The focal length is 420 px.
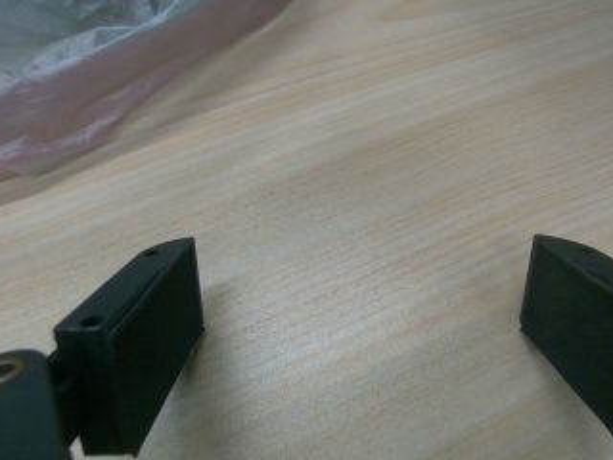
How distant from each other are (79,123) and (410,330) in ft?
0.367

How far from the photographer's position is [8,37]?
0.426ft

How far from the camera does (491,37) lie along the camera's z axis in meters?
0.155

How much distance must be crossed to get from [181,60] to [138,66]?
0.054 ft

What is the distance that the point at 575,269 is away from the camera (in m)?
0.071

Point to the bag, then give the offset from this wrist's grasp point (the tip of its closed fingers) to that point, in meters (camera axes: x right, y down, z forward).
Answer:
[58, 77], offset (-0.083, -0.049, 0.003)

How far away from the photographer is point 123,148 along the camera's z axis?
136mm

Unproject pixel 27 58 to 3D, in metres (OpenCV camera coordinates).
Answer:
(-0.084, -0.052, 0.130)

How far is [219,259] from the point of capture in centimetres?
11.5

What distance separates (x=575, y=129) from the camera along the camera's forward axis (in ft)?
0.432

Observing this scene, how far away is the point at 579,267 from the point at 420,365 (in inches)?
1.71

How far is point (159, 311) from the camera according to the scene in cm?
7.4

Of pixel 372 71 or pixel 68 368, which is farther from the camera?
pixel 372 71

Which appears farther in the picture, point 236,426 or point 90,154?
point 90,154

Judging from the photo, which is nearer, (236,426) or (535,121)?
(236,426)

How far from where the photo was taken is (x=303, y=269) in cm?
11.2

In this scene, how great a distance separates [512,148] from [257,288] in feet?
0.298

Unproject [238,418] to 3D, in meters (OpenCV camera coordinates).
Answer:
(-0.015, 0.043, 0.095)
